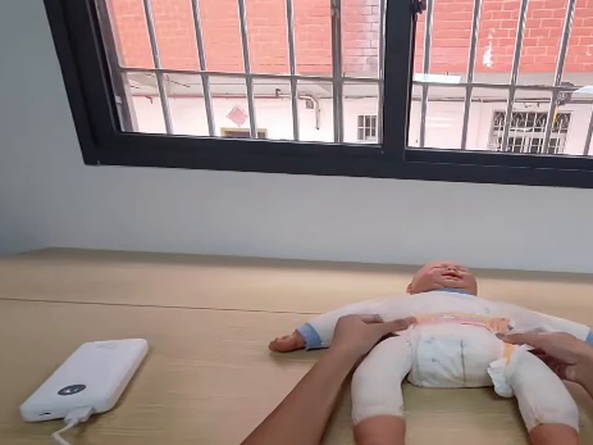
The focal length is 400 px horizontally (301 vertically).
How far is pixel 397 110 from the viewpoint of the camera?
0.942 meters

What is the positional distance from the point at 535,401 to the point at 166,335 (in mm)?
511

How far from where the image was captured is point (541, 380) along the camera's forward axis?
0.329 m

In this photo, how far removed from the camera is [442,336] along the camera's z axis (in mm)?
418

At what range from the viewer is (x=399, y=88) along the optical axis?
926mm

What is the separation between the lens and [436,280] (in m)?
0.586

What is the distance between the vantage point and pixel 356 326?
467 millimetres

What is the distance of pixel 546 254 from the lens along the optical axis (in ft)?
4.381

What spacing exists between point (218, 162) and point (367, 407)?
868 mm

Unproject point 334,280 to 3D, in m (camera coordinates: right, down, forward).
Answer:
(0.073, 0.149, 0.799)

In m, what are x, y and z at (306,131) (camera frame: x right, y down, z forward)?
(0.179, -1.367, 5.168)

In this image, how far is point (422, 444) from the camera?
33.4 cm

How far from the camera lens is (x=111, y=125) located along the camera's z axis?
1.153 m

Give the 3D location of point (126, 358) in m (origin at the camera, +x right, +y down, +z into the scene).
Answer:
(-0.189, 0.214, 0.533)
